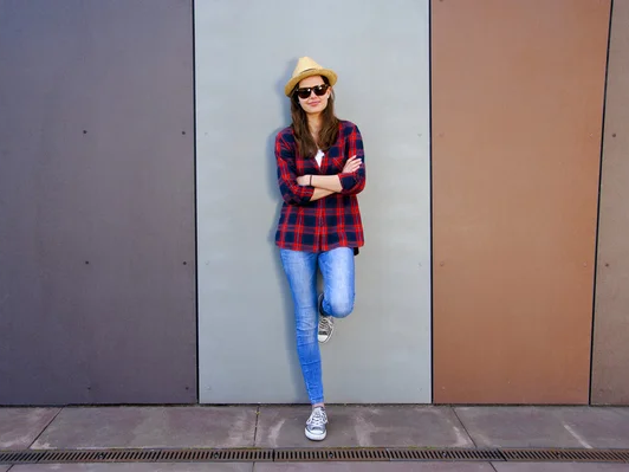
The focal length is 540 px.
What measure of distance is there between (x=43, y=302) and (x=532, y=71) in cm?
361

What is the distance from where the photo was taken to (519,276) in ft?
12.0

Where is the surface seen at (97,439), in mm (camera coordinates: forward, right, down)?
(3188, -1304, 1222)

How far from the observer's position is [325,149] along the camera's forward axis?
3.25 meters

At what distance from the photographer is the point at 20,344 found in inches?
141

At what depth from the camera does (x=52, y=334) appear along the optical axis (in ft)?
11.7

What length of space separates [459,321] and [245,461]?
167 cm

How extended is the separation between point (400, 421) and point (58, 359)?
7.61 feet

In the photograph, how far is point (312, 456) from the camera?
3.05 meters

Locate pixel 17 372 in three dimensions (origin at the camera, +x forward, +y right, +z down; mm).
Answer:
(3574, -2013, 920)

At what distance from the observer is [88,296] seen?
3.58m

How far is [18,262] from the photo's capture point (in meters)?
3.55

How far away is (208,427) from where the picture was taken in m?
3.35

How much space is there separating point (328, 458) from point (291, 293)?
1060 mm

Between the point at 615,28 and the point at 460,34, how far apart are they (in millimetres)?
1015

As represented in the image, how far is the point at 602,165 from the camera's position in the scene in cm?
364

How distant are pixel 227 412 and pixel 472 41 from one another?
2933mm

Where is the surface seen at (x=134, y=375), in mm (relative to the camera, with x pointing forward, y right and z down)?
(3609, -1225, 947)
